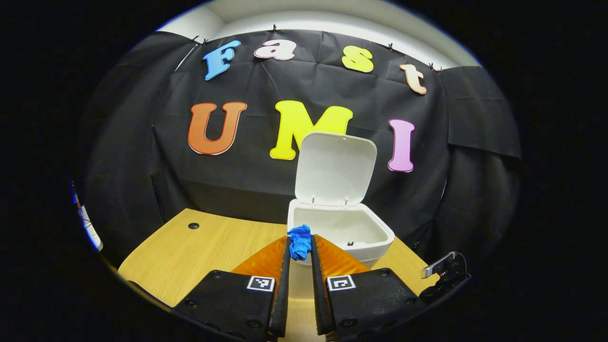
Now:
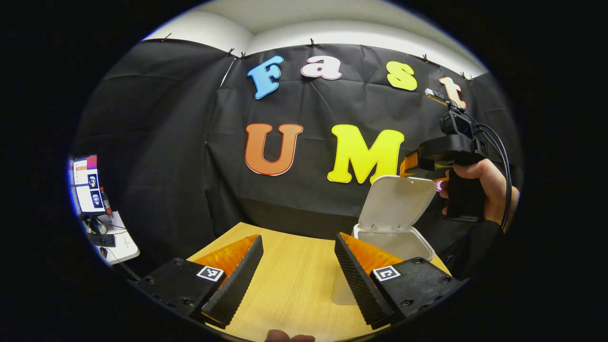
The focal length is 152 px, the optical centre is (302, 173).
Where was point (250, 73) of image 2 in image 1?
[205, 57]
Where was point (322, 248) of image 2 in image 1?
[270, 233]
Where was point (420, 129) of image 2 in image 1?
[371, 108]
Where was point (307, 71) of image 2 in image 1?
[260, 52]
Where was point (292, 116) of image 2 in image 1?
[238, 95]
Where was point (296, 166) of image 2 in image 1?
[238, 144]
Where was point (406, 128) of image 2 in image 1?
[356, 106]
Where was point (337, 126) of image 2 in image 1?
[281, 102]
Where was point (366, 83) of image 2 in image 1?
[318, 63]
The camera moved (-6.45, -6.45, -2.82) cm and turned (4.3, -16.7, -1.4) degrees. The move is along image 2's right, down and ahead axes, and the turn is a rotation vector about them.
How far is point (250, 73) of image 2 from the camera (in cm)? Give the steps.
Same point in image 1: (205, 57)
Lens distortion: too large to triangulate
Depth by eye ≈ 73.3 cm
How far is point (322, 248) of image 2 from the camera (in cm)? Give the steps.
Same point in image 1: (270, 233)
Lens distortion: too large to triangulate
Depth by eye ≈ 61.8 cm
